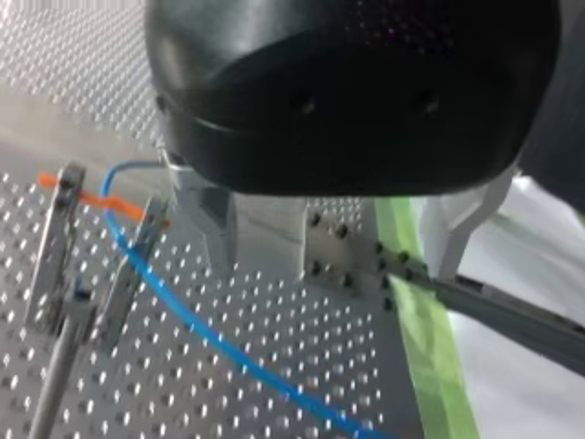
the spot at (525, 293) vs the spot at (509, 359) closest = the spot at (509, 359)
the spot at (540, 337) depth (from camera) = 56 centimeters
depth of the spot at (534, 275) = 68 centimeters
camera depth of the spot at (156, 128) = 56 centimeters
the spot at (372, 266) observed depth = 53 centimeters
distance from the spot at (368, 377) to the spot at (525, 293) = 31 centimeters
